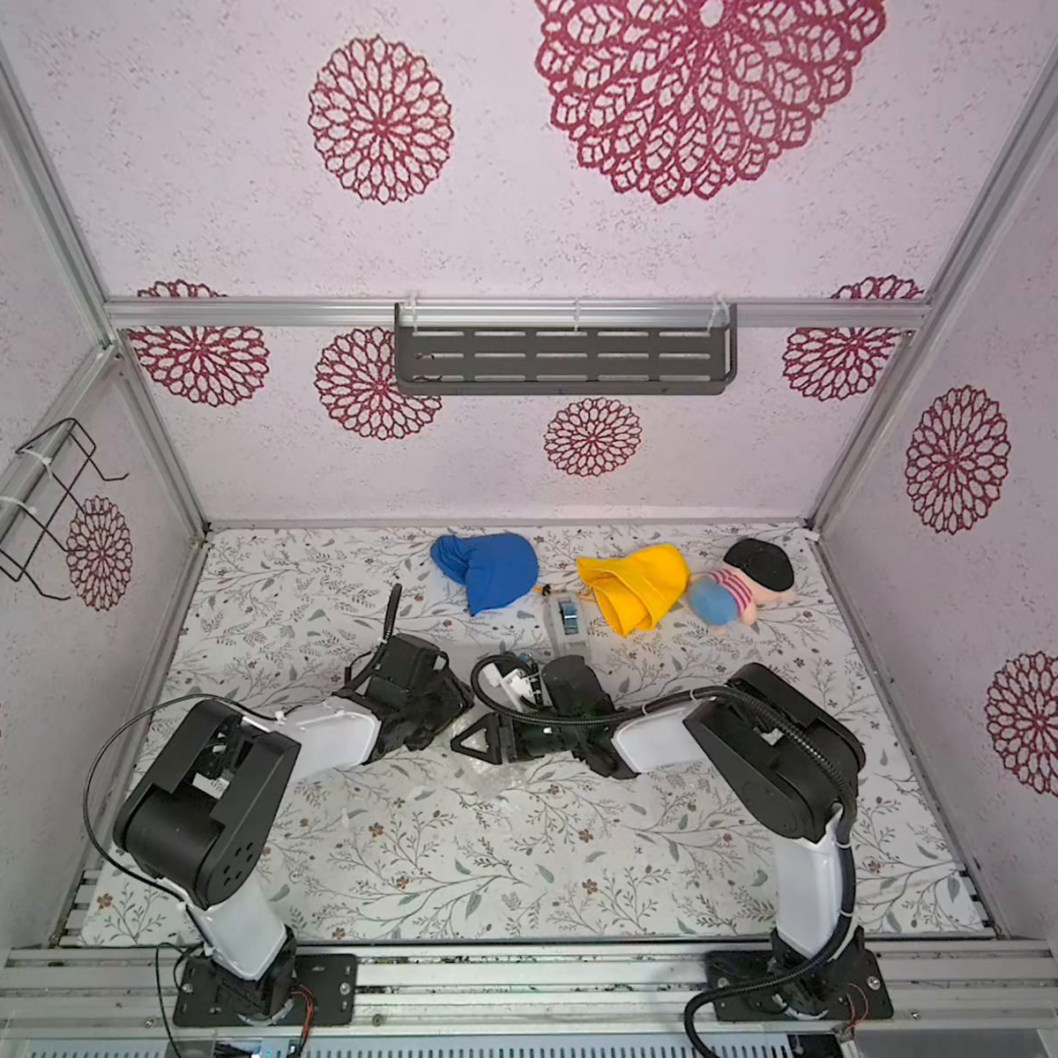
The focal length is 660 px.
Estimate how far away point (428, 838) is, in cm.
86.1
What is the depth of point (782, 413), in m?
1.113
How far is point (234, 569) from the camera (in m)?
1.170
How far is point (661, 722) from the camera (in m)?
0.661
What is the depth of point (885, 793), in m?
0.914
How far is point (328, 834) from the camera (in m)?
0.875
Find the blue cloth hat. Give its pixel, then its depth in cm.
(494, 569), 112.6 cm
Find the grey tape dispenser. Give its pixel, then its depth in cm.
(569, 610), 104.5 cm
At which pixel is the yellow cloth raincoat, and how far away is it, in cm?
(634, 588), 104.0 cm
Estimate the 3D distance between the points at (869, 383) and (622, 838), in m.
0.821
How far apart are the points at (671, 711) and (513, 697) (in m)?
0.265
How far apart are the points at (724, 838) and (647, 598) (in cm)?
36.6
